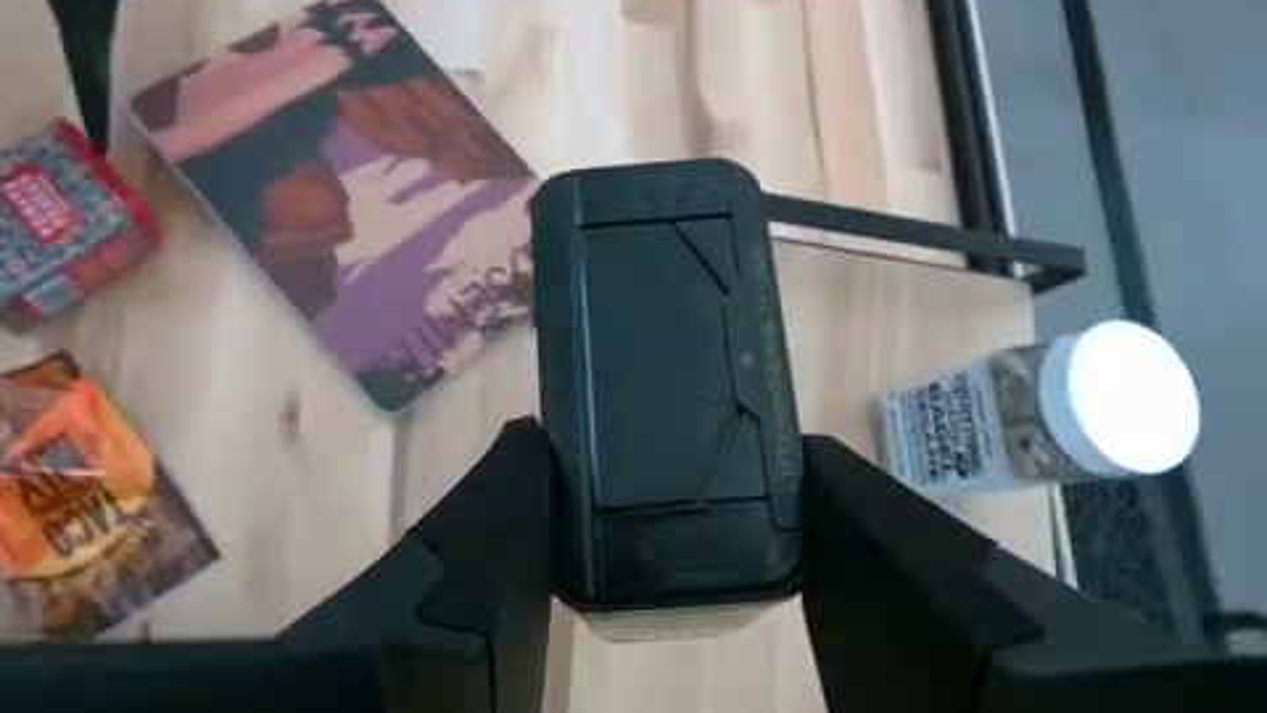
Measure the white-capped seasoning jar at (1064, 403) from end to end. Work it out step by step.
Actual size ≈ 10.7 cm
Opposite edges: (877, 422), (1195, 391)
Apparent size = sqrt((1195 - 877)^2 + (422 - 391)^2) = 320 px
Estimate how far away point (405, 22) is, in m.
0.506
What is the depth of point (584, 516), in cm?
9.8
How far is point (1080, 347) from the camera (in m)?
0.243
